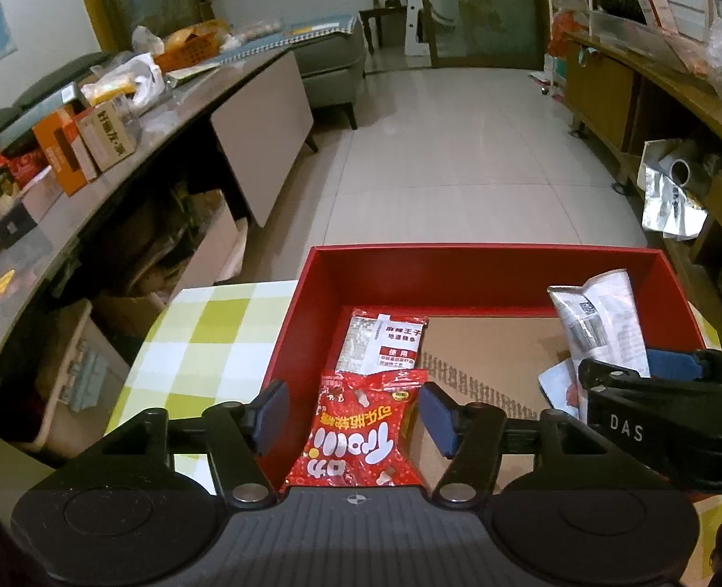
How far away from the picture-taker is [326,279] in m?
0.27

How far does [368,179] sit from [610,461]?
97.8 centimetres

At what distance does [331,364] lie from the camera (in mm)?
260

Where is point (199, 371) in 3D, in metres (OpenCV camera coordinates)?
(-0.146, 0.070, 0.290)

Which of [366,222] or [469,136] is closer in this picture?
[366,222]

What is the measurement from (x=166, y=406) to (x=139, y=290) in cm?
31.7

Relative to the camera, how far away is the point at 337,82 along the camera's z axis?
1.05 m

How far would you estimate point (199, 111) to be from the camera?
1.563 feet

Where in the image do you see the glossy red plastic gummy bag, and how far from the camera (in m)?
(357,432), 0.199 m

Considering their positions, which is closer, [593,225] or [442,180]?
[593,225]

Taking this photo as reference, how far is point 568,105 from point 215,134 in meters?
1.11

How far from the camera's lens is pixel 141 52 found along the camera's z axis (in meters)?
0.96

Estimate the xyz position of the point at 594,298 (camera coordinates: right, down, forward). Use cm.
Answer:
(13.2, 0.1, 16.7)

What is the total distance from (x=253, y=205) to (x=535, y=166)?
78.4 centimetres

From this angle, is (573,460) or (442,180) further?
(442,180)

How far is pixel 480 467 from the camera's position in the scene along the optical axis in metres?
0.07

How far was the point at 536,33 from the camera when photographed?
150.6cm

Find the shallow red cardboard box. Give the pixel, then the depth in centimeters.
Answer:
(475, 258), 24.3 centimeters

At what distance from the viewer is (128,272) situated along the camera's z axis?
49.3cm
